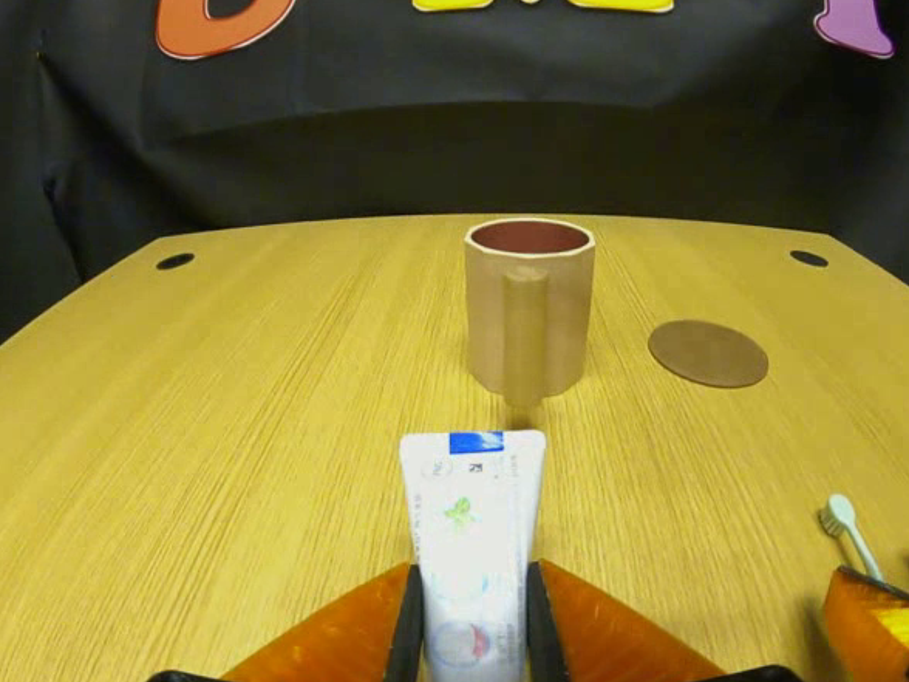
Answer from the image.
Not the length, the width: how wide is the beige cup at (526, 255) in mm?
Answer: Maybe 66 mm.
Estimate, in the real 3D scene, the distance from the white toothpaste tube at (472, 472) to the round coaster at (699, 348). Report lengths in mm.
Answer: Around 262 mm.
